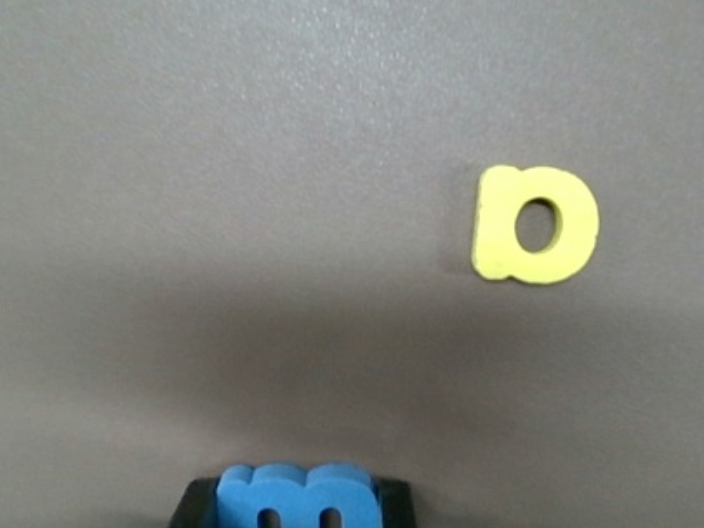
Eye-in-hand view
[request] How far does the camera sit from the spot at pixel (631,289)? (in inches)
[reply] approx. 5.9 inches
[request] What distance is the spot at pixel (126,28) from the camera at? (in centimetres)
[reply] approx. 14.4 centimetres
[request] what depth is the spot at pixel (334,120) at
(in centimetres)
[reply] approx. 14.6 centimetres
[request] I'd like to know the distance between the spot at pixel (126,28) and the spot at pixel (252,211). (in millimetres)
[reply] approx. 48 millimetres
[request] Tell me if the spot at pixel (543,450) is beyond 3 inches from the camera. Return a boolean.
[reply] true
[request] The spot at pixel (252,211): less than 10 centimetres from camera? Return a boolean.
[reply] false
